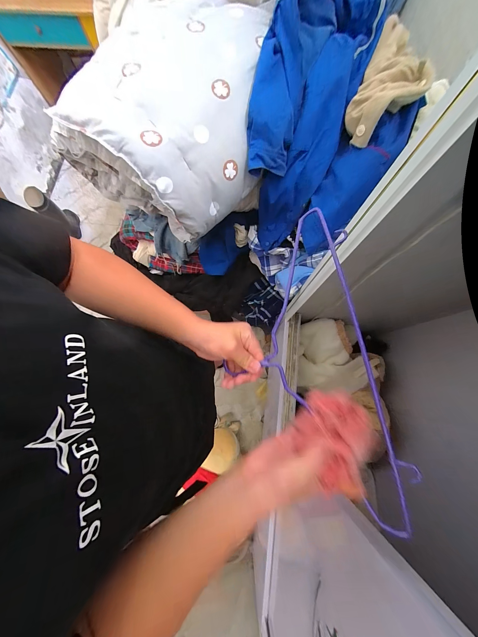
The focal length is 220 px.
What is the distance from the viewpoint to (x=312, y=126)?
0.578 meters

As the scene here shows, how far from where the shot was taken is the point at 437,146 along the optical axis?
237 millimetres

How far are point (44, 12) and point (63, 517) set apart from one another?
217.0cm

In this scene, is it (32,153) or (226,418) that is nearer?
(226,418)

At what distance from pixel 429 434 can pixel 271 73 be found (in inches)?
48.79

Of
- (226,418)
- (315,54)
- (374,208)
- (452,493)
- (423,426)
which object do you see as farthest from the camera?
(226,418)

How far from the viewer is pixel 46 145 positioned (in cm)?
157.0

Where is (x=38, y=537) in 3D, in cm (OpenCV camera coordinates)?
(-22.1, 24.2, 24.4)

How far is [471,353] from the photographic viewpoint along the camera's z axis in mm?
836

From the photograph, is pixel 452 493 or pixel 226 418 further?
pixel 226 418

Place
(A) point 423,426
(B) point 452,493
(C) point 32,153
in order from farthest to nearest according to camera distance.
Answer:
(C) point 32,153, (A) point 423,426, (B) point 452,493

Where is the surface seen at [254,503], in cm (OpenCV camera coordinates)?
(1.8, 22.7, 27.2)

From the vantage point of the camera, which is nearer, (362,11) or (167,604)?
(167,604)

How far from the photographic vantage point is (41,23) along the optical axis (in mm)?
1148

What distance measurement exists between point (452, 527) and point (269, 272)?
943 mm

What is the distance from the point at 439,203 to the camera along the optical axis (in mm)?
362

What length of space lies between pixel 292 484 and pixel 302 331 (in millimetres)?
824

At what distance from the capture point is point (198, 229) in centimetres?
60.5

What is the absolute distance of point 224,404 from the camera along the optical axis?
1358mm

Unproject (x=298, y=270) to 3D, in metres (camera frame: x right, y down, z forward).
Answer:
(0.200, -0.161, 0.736)

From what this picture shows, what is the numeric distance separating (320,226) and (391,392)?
0.829 m

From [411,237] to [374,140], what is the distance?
32.6cm

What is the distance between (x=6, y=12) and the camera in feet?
3.736
